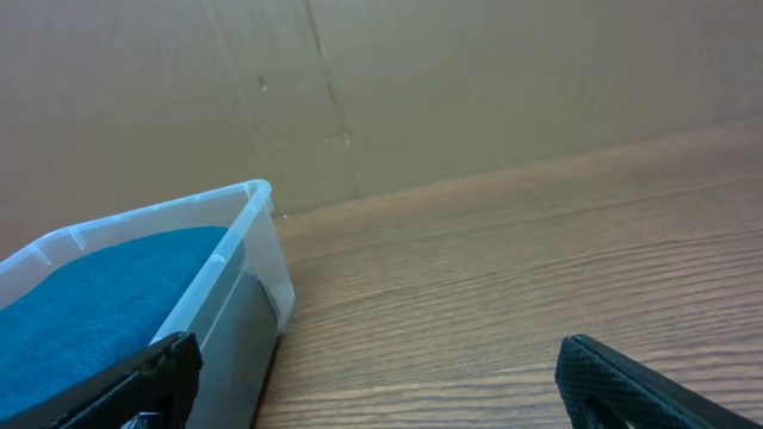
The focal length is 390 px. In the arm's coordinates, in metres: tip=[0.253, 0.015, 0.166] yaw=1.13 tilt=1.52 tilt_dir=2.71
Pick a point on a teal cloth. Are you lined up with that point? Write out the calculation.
Teal cloth: pixel (88, 317)
Going straight down, the gripper lands: below the image
Offset right in the image ≈ -0.214 m
Offset up in the image ≈ 0.125 m
Image right, in the arm's axes = (cos(yaw), sin(yaw)) = (cos(1.13), sin(1.13)) = (0.427, 0.904)
Image up, in the arm's axes = (-sin(yaw), cos(yaw)) = (-0.904, 0.427)
Move = offset right × image right + offset up × image up = -0.214 × (0.427, 0.904) + 0.125 × (-0.904, 0.427) = (-0.204, -0.140) m
Goal = tip + move = (0.253, 0.015) + (-0.204, -0.140) = (0.049, -0.125) m
Distance to move = √((-0.204)² + (-0.140)²) = 0.247 m
Lined up (within 0.02 m)? 0.247 ≥ 0.02, so no
